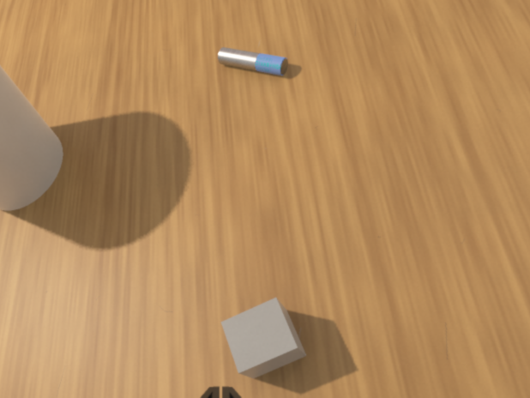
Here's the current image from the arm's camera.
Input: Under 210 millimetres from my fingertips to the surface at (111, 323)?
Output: yes
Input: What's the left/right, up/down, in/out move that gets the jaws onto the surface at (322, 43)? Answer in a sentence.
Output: Head 62 millimetres to the right, 149 millimetres up and 144 millimetres forward.
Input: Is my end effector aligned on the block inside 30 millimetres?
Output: yes
